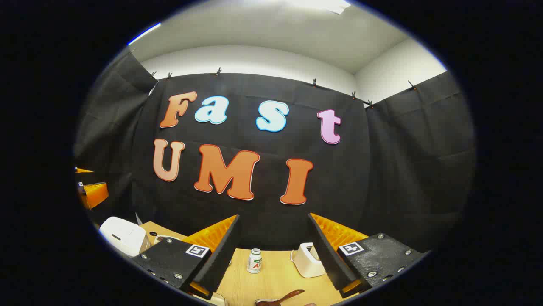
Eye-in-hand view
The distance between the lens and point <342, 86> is 142.4 centimeters.
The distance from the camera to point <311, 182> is 79.4 centimeters.
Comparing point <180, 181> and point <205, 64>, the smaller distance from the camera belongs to point <180, 181>.
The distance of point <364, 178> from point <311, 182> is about 46.1 centimeters.
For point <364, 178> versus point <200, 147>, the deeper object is point <364, 178>.
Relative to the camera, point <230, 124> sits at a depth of 78.8 centimeters.
